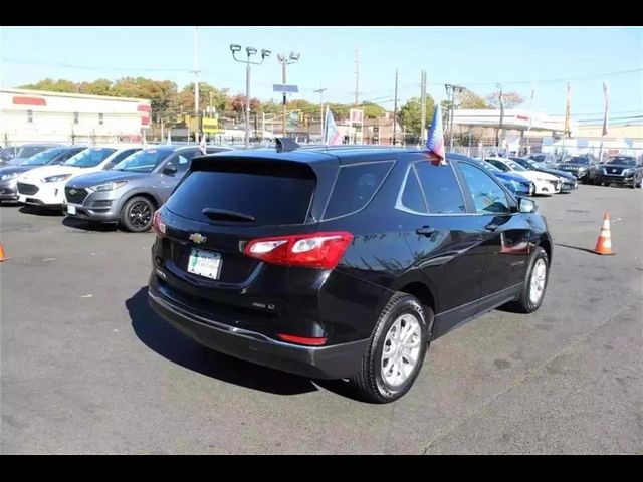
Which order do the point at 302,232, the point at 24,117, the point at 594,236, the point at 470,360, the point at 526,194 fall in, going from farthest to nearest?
the point at 24,117
the point at 526,194
the point at 594,236
the point at 470,360
the point at 302,232

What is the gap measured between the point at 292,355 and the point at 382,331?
2.14 feet

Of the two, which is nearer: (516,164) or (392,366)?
(392,366)

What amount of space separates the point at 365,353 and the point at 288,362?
20.7 inches

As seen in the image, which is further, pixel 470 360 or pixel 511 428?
pixel 470 360

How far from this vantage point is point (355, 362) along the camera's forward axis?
3.56 metres

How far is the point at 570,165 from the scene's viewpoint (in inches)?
1255

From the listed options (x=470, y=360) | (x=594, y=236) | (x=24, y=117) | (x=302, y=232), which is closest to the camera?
(x=302, y=232)

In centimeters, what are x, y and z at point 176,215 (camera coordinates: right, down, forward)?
(-105, -19, 406)

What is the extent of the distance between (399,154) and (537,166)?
916 inches

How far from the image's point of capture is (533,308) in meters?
6.09

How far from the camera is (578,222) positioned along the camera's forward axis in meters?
14.4

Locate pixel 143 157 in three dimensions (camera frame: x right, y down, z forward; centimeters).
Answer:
(-383, -180, 1202)

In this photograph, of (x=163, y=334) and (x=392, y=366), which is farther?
(x=163, y=334)

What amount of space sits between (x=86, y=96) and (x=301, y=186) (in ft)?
222

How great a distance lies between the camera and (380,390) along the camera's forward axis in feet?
12.4

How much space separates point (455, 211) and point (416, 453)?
204 centimetres

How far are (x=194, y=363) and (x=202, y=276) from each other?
1043 mm

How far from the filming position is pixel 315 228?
339 cm

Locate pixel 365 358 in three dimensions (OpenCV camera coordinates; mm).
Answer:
(283, 765, 3633)

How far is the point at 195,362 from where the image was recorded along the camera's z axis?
4.47m

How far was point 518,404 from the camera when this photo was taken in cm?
389

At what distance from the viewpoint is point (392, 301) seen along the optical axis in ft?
12.3
